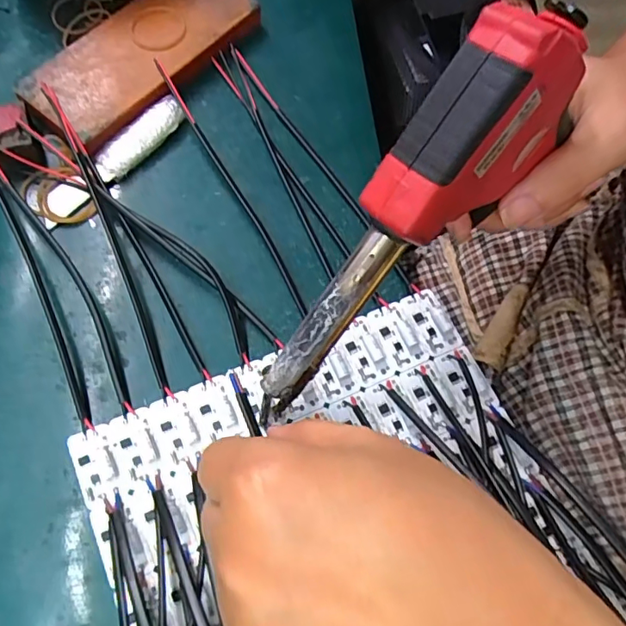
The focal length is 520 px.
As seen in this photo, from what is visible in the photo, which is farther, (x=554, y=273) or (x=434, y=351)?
(x=554, y=273)

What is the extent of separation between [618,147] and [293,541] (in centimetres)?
20.0

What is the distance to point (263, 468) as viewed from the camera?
15.0 centimetres

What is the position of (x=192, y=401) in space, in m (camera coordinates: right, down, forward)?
(-0.059, 0.043, 0.252)

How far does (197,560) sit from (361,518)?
11.4cm

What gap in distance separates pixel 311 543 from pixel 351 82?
0.955 ft

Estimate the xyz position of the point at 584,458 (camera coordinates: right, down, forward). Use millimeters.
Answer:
(146, 79, 292)

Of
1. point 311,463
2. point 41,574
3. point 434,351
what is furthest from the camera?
point 434,351

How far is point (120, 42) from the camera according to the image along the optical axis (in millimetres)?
310

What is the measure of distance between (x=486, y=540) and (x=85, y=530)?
172 millimetres

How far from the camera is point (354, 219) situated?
0.984ft

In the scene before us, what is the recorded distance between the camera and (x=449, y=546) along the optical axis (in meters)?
0.14

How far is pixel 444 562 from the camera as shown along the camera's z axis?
0.463 feet

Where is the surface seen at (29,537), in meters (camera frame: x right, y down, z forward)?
(-0.125, 0.099, 0.223)

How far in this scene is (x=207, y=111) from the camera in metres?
0.32

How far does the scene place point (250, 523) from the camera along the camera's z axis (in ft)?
0.48

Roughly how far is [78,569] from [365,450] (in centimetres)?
14.5

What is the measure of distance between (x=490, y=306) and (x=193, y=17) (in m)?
0.27

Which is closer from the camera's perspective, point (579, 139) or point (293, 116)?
point (579, 139)

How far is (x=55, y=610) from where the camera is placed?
8.38 inches

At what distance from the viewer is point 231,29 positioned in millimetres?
326

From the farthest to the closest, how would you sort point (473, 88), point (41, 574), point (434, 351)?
point (434, 351)
point (41, 574)
point (473, 88)
